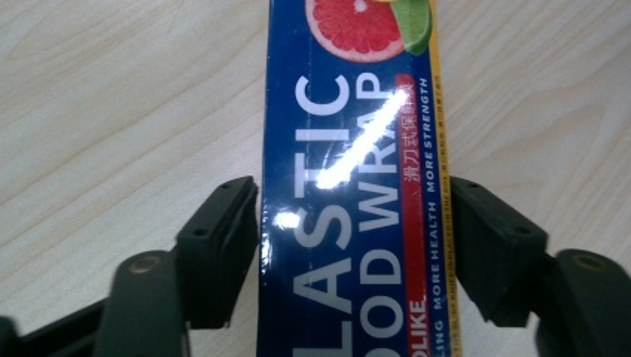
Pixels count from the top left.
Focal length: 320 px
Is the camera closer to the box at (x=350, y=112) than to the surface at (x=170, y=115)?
Yes

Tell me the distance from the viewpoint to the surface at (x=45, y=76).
0.129 metres

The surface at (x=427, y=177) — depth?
0.081 metres

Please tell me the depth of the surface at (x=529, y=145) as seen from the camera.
0.150 metres

